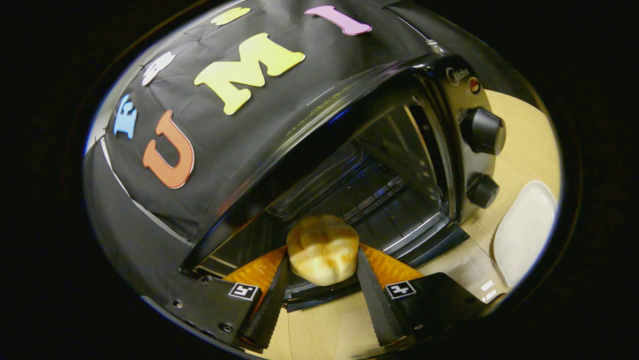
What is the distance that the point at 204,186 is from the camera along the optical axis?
0.48 meters

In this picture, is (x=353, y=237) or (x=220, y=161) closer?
(x=353, y=237)

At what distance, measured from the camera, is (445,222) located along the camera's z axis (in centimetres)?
13.9

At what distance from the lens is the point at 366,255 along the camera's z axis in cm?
11.7

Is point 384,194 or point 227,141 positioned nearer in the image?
point 384,194

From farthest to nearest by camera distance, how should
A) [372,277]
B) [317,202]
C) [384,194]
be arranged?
[317,202] → [384,194] → [372,277]

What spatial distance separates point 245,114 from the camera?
433mm

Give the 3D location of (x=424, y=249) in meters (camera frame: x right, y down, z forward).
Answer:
(0.122, 0.089, 0.142)

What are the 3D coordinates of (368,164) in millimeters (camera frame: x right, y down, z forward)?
(94, -42, 301)

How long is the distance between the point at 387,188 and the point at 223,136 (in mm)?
520

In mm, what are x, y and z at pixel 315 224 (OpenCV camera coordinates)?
(-4, 43, 143)

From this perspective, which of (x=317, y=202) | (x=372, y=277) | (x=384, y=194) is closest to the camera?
(x=372, y=277)

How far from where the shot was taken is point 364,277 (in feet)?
0.31

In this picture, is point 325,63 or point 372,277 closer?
point 372,277

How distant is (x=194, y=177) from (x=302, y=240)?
58.3 centimetres

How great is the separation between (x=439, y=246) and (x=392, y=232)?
0.07m

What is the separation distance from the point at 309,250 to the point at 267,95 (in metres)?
0.51

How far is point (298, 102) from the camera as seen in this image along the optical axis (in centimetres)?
43.9

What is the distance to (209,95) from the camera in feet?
1.23

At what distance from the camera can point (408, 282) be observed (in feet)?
0.20

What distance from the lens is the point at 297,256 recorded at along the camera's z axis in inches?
4.72

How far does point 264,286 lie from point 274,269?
0.03m

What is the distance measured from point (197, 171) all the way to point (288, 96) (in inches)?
17.48
